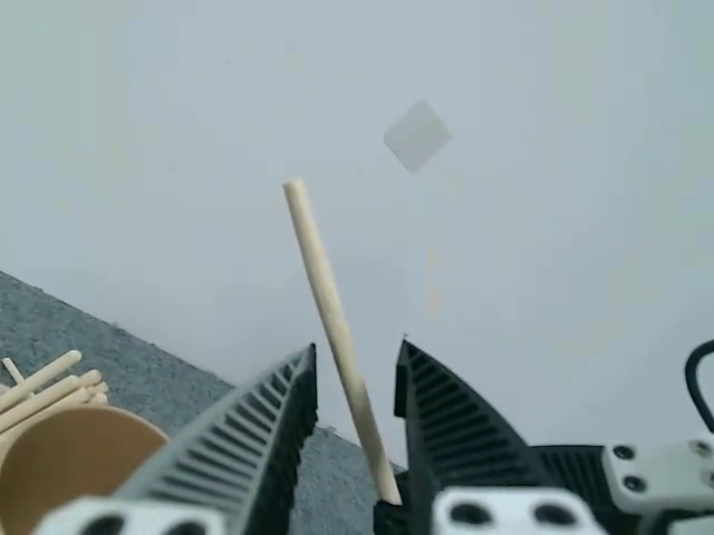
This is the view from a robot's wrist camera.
- When you look at this picture and think about how far things are from the camera, which would you say is nearer, point (599, 330) or point (142, 81)?
- Point (142, 81).
- how far away is point (182, 182) from the camera in this shot
Roughly is fine.
- ~45 cm.
- From where this photo was taken, how far away is point (503, 71)? Roughly is fine.
- ~43 cm.
- Which one is more in the foreground, point (606, 385) or point (179, 73)?
- Point (179, 73).
- What depth does the camera see point (547, 221) at? Roughly is fine.
- ~47 cm.
- If you stretched a string from point (606, 385) straight to point (182, 182), how long would it be? Roughly is fine.
- ~47 cm.
- How far does point (142, 81) sit from point (599, 330)? Roughly is fine.
- ~48 cm.
- Find the real distance, not the image one, between point (547, 221) and point (179, 73). Roughly is fine.
- ~35 cm.
